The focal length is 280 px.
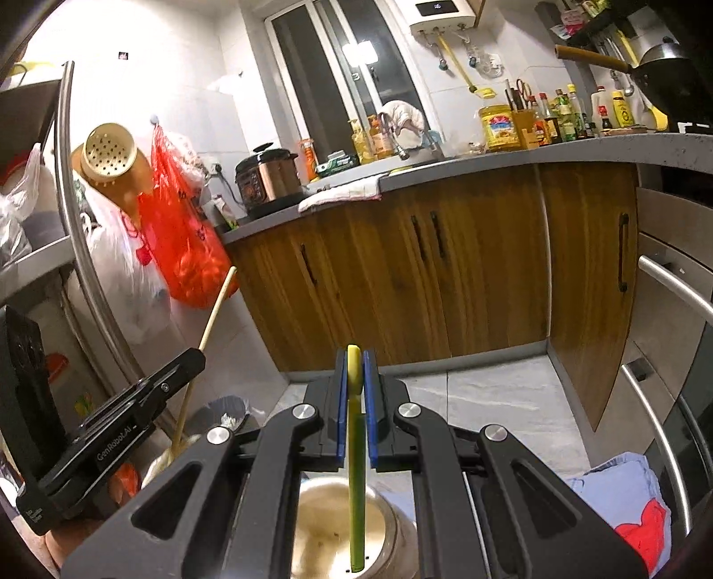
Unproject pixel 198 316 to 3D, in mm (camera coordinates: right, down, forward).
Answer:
(-554, 88, 865)

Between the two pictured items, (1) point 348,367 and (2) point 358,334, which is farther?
(2) point 358,334

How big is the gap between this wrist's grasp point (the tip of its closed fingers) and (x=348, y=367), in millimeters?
25

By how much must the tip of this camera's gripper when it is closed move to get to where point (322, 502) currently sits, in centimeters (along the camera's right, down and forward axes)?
(-2.0, 9.4, 0.3)

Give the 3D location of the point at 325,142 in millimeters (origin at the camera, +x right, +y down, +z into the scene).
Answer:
(-163, -876, 1430)

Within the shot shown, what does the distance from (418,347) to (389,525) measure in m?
0.953

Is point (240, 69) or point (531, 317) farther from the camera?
point (240, 69)

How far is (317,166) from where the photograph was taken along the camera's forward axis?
141.3 centimetres

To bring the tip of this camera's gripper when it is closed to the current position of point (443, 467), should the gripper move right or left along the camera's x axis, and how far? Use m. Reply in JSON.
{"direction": "right", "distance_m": 0.021}

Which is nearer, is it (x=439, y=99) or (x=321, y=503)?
(x=321, y=503)

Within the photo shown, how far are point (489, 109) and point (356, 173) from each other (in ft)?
2.464

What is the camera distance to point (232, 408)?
77.5 centimetres

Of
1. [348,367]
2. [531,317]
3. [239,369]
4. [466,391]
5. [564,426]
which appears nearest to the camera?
[348,367]

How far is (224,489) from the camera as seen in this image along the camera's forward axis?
0.049 m

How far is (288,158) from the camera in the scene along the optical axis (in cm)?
104.5

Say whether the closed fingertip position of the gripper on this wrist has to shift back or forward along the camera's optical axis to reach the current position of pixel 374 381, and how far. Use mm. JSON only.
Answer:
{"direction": "back", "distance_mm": 34}

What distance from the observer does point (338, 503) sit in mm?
131

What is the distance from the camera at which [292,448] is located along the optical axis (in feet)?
0.206

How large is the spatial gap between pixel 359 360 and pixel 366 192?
2.498 ft

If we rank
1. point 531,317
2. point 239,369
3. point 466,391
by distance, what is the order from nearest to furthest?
point 531,317
point 466,391
point 239,369

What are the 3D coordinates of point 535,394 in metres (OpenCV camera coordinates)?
(0.658, 0.370, 0.777)

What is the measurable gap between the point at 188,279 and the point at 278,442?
0.855 metres

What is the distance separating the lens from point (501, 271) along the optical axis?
0.819 m

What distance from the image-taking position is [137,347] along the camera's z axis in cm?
59.6

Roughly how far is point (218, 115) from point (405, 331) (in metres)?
1.374

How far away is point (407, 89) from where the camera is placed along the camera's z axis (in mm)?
1223

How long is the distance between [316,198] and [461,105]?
0.911 meters
